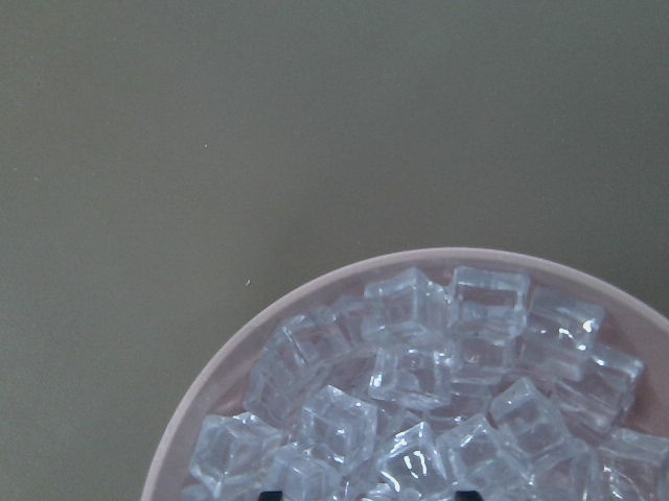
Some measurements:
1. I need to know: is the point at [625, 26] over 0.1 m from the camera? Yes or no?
Yes.
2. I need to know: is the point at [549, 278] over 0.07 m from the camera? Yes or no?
Yes.
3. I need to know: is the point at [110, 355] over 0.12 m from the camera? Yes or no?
Yes.
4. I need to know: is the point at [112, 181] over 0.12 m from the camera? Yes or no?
Yes.
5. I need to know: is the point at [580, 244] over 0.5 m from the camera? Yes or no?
No.
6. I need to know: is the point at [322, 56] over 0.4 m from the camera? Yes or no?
No.
